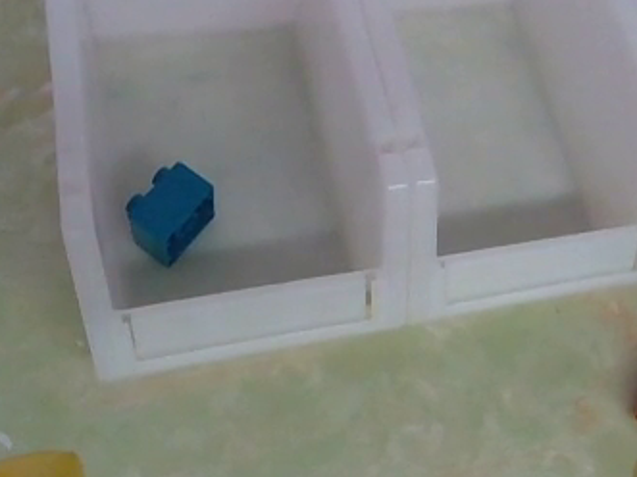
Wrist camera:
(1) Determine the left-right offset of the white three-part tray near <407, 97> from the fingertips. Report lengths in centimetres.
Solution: Around 1.7 centimetres to the right.
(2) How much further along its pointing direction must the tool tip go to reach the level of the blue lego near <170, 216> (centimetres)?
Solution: Approximately 19.3 centimetres.
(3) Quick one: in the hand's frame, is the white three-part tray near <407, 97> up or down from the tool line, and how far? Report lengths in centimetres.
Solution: You'd move 3.2 centimetres down.
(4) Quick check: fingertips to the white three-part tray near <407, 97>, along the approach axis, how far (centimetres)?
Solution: Something like 20.6 centimetres.
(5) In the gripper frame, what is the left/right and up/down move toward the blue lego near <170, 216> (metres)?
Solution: Shift 0.076 metres to the left and 0.079 metres down.
